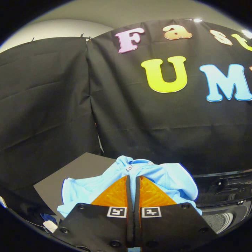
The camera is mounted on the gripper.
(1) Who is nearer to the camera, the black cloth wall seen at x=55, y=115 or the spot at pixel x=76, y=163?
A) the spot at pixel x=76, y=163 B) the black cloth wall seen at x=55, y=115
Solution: A
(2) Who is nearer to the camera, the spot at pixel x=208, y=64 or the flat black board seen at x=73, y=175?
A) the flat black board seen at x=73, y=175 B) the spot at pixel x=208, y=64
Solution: A
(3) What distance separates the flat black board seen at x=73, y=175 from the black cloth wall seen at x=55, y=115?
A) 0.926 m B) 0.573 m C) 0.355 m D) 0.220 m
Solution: B
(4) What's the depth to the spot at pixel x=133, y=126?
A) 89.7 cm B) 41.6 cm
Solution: A
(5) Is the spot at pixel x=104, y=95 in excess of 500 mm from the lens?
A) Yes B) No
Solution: A
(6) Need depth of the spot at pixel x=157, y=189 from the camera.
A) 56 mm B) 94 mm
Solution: B
